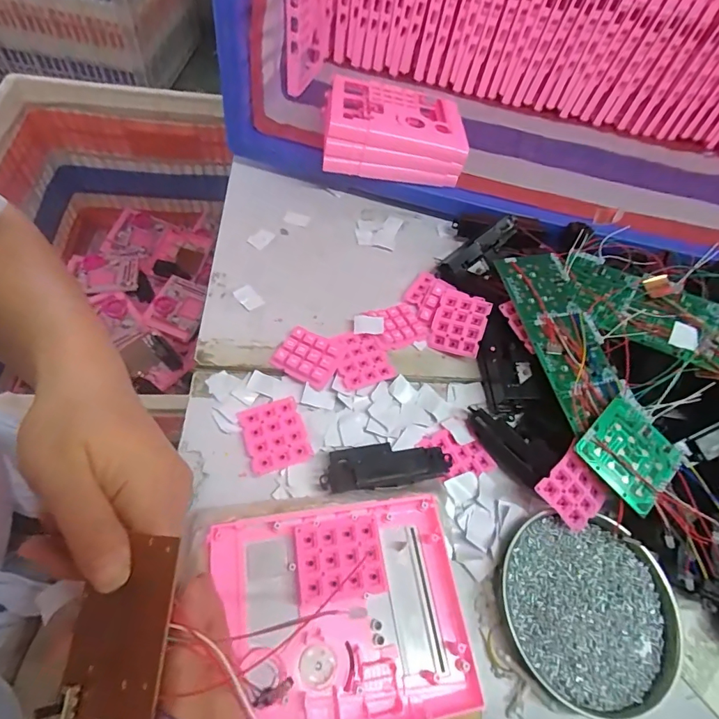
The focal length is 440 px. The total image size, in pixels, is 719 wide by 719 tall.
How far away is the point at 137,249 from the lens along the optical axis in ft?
3.948

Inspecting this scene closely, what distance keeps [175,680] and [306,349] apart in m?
0.279

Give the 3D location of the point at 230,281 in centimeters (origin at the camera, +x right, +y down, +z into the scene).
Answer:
(-13.3, -8.1, 45.2)

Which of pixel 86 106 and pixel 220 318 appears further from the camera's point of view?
pixel 86 106

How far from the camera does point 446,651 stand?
290 millimetres

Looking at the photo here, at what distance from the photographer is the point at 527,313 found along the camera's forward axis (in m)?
0.415

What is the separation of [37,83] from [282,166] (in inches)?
34.83

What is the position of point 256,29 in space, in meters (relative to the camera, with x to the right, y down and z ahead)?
(-0.109, -0.348, 0.461)

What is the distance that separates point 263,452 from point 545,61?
0.663 metres

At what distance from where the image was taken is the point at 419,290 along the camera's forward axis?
0.473 m

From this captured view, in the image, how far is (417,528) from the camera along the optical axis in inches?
12.90

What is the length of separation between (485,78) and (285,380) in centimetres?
57.4

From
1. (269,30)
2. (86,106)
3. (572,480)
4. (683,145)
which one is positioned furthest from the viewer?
(86,106)

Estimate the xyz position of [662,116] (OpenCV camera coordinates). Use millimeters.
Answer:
(449, -361, 648)

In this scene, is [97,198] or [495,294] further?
[97,198]

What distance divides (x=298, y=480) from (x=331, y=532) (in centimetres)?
6.2

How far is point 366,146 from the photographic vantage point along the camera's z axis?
1.620 feet

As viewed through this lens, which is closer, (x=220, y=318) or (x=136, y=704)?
(x=136, y=704)

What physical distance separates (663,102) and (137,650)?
0.853 meters

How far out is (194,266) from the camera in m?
1.201

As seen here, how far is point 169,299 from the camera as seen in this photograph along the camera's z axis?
3.627ft

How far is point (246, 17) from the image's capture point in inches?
17.53

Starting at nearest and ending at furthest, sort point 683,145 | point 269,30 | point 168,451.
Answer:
point 168,451 → point 269,30 → point 683,145
